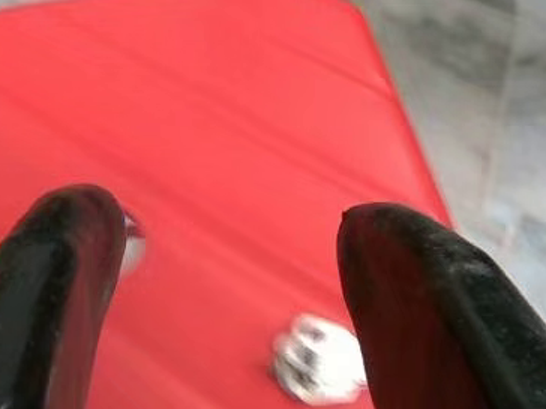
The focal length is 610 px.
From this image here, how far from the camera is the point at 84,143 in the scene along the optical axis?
0.768ft

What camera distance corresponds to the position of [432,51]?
0.85 metres

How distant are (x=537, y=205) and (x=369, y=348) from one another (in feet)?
2.34

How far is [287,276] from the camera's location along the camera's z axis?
212 millimetres

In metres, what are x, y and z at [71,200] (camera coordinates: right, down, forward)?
(-0.029, -0.001, 0.083)

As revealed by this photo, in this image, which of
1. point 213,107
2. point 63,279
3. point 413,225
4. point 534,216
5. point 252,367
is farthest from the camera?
point 534,216

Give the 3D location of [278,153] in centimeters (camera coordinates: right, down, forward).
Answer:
(0.1, -2.0, 23.8)

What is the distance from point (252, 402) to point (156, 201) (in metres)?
0.08

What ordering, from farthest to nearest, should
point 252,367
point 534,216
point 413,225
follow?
1. point 534,216
2. point 252,367
3. point 413,225

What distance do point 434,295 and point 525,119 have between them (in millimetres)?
809

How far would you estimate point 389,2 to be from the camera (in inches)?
34.74

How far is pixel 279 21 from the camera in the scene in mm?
272

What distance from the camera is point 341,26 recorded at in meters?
0.27

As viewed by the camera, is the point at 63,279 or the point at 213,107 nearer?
the point at 63,279

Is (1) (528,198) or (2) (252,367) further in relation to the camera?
(1) (528,198)

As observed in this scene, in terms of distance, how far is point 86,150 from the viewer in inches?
9.16

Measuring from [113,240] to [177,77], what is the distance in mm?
170

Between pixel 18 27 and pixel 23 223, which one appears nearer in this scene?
pixel 23 223

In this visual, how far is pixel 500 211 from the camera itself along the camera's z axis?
736mm

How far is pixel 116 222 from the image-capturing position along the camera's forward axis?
0.10m

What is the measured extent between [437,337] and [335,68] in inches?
8.10

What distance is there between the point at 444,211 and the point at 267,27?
0.364 feet

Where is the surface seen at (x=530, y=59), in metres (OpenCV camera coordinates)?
(0.344, -0.197, 0.858)
